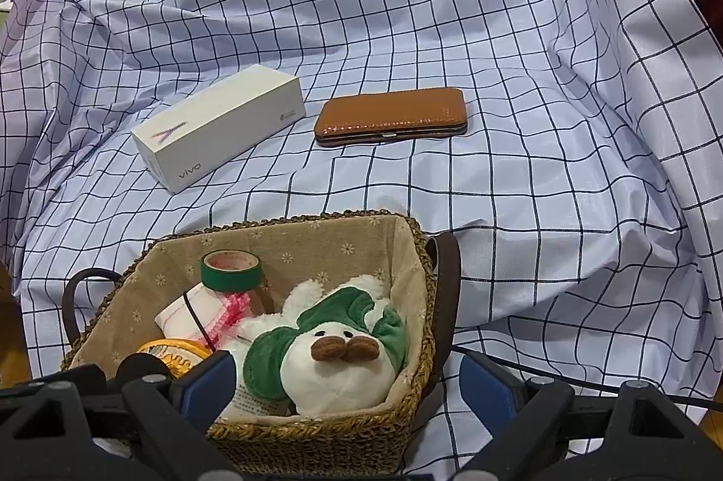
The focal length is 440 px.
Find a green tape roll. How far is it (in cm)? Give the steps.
Position in the image: (224, 265)
Endpoints: (200, 271), (260, 271)
Apparent size = 260 - 200 = 60 px
True size: about 4.6 cm
Distance = focal length * true size / apparent size = 440 * 4.6 / 60 = 33.7 cm
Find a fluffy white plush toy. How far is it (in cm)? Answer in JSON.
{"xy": [331, 352], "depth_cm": 19.6}
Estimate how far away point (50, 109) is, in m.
0.482
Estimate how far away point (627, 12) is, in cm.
26.3
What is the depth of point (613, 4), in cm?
28.2
